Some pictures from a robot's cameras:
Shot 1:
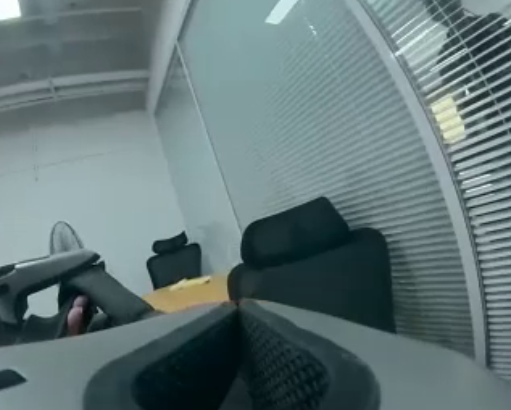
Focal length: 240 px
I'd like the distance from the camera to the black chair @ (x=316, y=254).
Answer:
751mm, roughly.
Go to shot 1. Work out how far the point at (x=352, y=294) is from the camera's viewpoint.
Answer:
I'd estimate 655mm.
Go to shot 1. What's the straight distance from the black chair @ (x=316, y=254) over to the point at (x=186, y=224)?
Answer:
Best guess: 1839mm.
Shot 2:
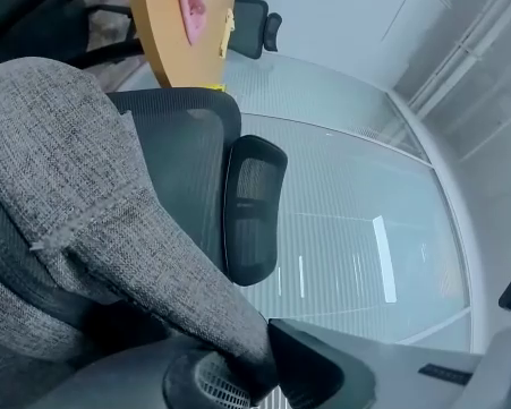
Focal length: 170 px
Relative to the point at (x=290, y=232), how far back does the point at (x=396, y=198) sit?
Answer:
My estimate is 165mm.
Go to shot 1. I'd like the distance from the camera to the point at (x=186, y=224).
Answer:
Depth: 2367mm.
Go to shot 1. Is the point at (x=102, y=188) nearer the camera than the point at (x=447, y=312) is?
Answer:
no
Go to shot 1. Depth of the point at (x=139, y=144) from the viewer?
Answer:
It's roughly 2461mm from the lens.
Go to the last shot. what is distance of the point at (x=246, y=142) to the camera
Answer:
Looks like 356mm.
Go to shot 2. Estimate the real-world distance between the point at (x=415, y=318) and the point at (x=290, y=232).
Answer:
Just about 730mm.
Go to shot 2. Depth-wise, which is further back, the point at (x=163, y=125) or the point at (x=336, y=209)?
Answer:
The point at (x=336, y=209), it's more distant.
